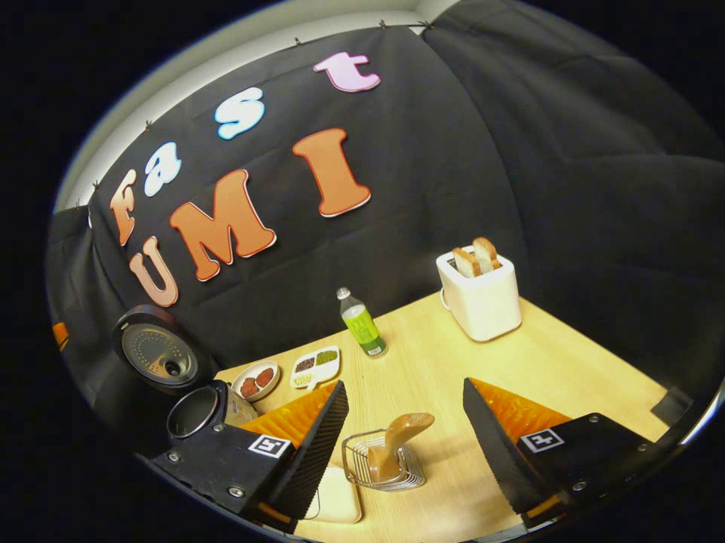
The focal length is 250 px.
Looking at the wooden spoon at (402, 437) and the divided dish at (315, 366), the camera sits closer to the wooden spoon.
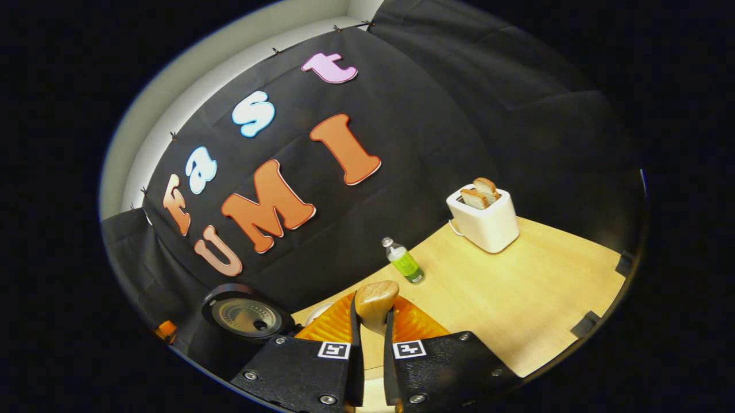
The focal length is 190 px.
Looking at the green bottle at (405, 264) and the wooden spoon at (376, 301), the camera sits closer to the wooden spoon.
